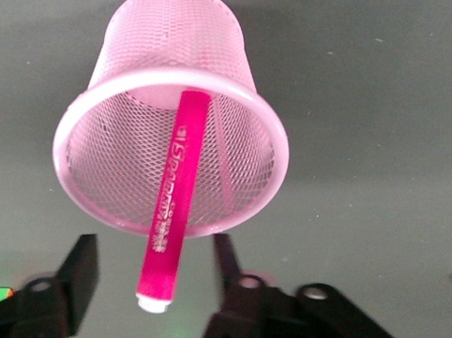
- Measure how far the marker is from the gripper's fingertips. Tell me briefly.
- From the end effector fingertips to the marker it is 49mm.
